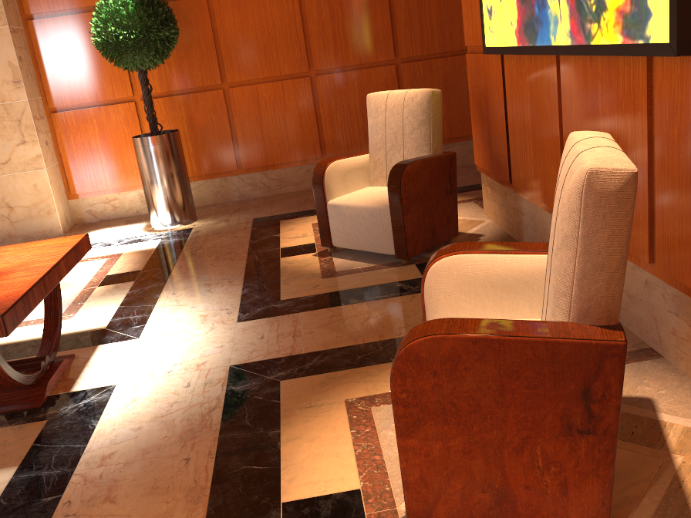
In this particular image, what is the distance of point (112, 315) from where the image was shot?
3902mm

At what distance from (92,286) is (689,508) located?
374 centimetres

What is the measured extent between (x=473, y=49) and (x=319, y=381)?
262 cm

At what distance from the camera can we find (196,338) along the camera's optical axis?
341 cm

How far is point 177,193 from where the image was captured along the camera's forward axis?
18.7 feet

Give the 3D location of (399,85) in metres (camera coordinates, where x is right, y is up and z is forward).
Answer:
(0.50, 1.62, 6.35)

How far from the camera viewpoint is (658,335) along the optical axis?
8.58ft

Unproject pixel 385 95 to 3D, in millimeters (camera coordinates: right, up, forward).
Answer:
(255, 1047, 4361)

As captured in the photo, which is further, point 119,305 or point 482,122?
point 482,122

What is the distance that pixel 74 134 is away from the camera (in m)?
6.19

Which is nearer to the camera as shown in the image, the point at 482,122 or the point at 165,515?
the point at 165,515

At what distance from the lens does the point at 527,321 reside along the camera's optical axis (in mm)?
1691

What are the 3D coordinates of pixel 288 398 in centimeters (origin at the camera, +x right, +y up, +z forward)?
(-22, -55, 270)

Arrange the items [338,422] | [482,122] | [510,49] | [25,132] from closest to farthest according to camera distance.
[338,422] → [510,49] → [482,122] → [25,132]

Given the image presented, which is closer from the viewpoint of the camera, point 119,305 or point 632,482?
point 632,482

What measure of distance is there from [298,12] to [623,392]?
15.6ft

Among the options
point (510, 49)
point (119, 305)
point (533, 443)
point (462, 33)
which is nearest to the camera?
point (533, 443)

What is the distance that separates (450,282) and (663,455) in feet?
2.68

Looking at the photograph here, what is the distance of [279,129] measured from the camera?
6.34 m

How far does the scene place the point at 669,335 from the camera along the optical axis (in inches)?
99.7

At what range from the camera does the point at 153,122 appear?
18.6ft

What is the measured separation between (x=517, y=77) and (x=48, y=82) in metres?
4.34

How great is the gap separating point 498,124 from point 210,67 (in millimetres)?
3109
